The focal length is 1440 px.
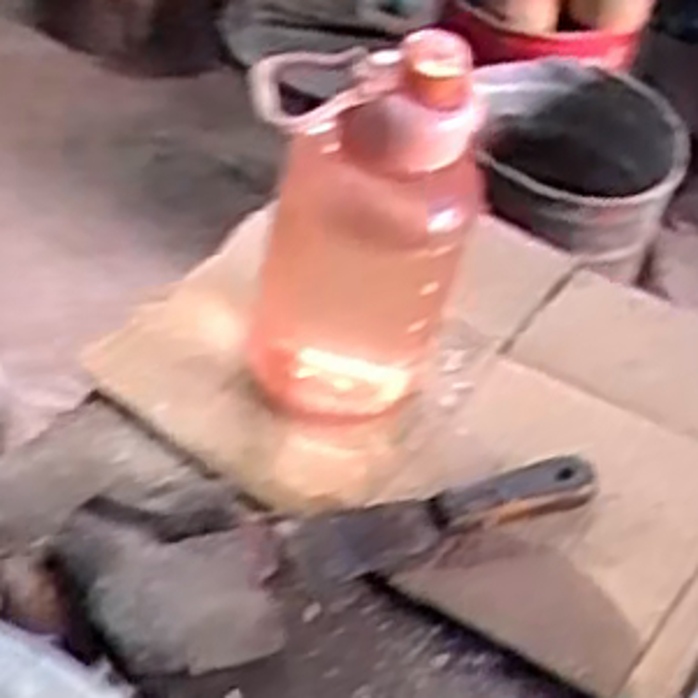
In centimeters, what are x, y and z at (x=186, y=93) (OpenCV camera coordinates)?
(-25.2, -39.5, 223.6)

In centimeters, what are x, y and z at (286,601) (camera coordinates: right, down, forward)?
(-3.3, 13.5, 76.6)

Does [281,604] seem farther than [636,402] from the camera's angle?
No

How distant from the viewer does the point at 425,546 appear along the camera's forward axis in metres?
0.802

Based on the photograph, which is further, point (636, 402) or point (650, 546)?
point (636, 402)

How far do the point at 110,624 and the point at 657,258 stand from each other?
1543 mm

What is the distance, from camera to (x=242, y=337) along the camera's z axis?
0.887 metres

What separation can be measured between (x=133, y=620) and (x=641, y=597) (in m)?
0.280

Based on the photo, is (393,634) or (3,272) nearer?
(393,634)

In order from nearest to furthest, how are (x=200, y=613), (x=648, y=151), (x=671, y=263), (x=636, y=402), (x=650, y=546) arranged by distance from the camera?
(x=200, y=613) → (x=650, y=546) → (x=636, y=402) → (x=648, y=151) → (x=671, y=263)

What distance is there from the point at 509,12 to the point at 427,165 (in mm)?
1275

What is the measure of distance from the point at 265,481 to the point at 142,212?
1.346 meters

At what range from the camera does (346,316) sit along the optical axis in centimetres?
90.8

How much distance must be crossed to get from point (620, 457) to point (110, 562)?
1.016 ft

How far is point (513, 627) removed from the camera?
782 mm

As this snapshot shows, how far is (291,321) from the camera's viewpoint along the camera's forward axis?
0.907 m

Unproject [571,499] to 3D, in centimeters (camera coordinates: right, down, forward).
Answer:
(12.7, 8.6, 82.7)

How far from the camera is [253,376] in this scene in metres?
0.875

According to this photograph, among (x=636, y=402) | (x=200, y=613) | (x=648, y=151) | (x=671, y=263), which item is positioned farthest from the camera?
(x=671, y=263)

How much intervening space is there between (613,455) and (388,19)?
1696 mm

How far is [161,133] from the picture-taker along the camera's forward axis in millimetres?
2163

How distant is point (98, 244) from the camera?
2083mm

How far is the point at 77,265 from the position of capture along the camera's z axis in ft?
6.782
